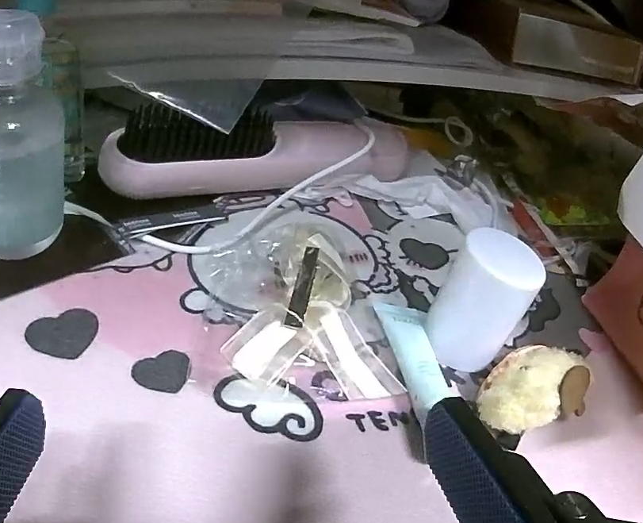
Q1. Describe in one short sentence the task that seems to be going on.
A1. The gripper seems to be picking up or moving a light-blue tube on a cluttered desk.

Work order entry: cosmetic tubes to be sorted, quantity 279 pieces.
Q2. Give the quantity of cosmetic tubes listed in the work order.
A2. 279 pieces

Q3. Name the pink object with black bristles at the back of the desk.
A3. A hairbrush

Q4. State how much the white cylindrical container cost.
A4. Can't tell from the photo.

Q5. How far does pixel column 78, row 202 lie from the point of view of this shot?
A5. About 22.5 centimetres.

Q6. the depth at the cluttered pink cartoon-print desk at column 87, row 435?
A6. Estimated at 13.9 centimetres.

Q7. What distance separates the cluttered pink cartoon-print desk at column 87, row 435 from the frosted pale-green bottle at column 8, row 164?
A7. Best guess: 10.6 centimetres.

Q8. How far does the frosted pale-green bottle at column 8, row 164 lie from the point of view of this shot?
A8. Estimated at 15.5 centimetres.

